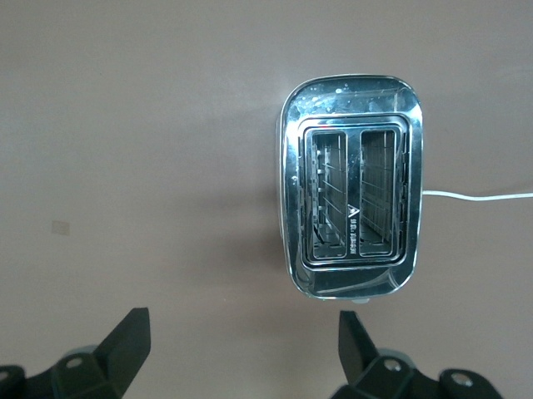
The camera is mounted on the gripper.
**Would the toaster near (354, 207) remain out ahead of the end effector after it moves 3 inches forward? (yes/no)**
Yes

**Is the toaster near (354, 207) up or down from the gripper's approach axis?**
Up

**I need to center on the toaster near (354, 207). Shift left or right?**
right

